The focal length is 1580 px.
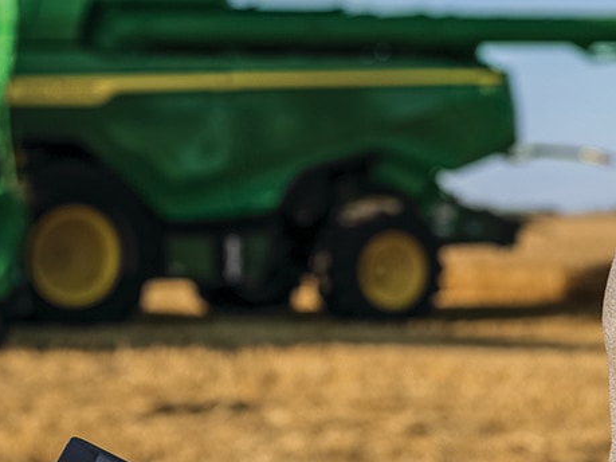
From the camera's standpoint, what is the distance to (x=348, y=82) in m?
14.5

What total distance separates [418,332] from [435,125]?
2758 mm

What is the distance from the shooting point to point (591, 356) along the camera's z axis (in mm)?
11067

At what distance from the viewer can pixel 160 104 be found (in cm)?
1340

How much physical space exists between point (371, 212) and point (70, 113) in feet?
10.4

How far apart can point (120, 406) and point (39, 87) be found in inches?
212

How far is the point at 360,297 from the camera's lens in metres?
14.5

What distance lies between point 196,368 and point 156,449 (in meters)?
2.77

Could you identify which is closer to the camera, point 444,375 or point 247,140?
point 444,375

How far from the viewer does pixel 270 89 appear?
46.2 feet

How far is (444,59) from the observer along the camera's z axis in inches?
613

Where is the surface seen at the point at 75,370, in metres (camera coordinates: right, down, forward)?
(-1.39, 0.83, 9.44)

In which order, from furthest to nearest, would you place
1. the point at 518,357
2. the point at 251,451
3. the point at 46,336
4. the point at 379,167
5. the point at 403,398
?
the point at 379,167
the point at 46,336
the point at 518,357
the point at 403,398
the point at 251,451

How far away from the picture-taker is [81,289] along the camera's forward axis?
12929mm

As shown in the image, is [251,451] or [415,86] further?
[415,86]

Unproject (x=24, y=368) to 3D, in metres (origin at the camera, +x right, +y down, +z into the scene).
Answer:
(-1.73, 0.84, 9.62)

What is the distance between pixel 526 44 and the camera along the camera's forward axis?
16065mm

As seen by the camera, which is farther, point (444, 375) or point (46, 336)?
point (46, 336)

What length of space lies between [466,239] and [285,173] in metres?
2.24

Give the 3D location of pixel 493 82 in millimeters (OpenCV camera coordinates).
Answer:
(1808, -1454, 15491)

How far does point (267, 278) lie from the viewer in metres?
14.1

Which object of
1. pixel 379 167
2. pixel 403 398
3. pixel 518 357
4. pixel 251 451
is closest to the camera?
pixel 251 451

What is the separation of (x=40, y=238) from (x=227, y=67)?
2349 mm
